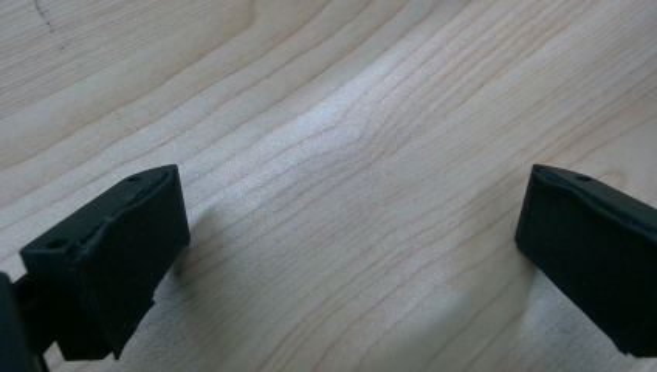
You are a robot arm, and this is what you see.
**How far off is the point at <137, 357> from the point at <292, 352>? Give it in millimeters. Roughly is fine. Reply in plain English.**
The distance is about 39mm.

**How far back from the lens is the point at <137, 357>? Give it in millimeters. Roughly is fine. Reply in plain English.**
The depth is 83mm.

**Guess how far the point at <323, 81> is from the lens. Give it in millimeters. Roughly is fine. Reply in plain English.**
Somewhere near 116mm.

**Is the point at <496, 351> at less than 200mm from the camera? Yes or no?**
yes

**What is the Euclidean distance between the point at <240, 233> and the point at <321, 183>? Give it in millimeters. Roughly is fine. Reply in plain English.**
About 27mm apart.

**Where along the depth axis is the point at <292, 352>, counting from the camera? Give it in millimeters. Roughly is fine. Reply in plain English.**
84mm from the camera.

**In this picture, how far from the camera is the point at <209, 175>? Give it in millimeters. Roughly is fine. Reply in plain English.**
It's 102mm away.

